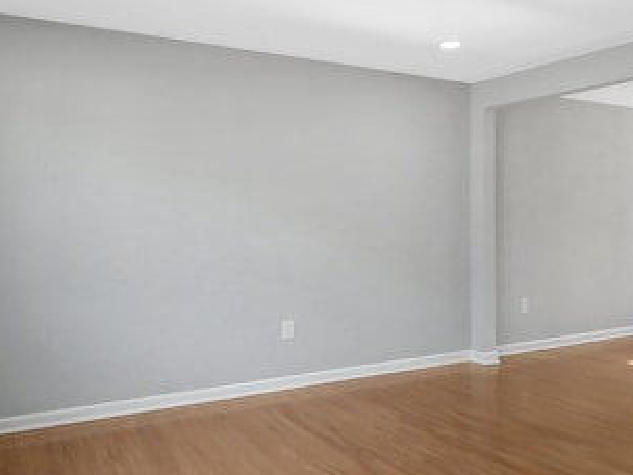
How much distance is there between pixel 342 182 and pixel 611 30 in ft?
7.10

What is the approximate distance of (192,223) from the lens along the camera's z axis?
4.29m

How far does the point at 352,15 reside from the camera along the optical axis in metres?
3.71

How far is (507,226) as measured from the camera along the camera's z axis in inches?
226

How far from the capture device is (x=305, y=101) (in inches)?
185

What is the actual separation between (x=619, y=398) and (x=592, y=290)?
2246 millimetres

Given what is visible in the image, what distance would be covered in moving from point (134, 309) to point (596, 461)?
289cm

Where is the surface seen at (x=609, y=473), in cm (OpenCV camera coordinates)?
(146, 117, 302)

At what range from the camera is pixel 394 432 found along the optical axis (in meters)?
3.68

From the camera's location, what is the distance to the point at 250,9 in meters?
3.61

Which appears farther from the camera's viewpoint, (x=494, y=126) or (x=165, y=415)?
(x=494, y=126)

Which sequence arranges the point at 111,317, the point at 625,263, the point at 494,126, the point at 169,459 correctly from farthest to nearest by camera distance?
the point at 625,263 > the point at 494,126 > the point at 111,317 > the point at 169,459

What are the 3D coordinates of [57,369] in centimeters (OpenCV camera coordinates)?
(-157, 80, 393)

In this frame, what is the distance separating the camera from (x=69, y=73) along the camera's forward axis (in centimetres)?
393

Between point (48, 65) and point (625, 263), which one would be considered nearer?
point (48, 65)

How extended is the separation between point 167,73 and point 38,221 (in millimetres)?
1249

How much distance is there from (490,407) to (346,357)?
123cm

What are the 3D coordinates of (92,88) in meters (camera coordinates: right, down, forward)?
(-1.39, -0.94, 3.98)

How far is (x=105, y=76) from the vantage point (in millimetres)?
4017

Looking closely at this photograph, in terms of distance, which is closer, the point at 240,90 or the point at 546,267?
the point at 240,90

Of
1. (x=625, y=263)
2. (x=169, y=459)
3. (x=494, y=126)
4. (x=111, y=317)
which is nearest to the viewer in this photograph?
(x=169, y=459)

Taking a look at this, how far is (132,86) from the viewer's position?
13.4ft

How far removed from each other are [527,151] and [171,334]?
3719 millimetres
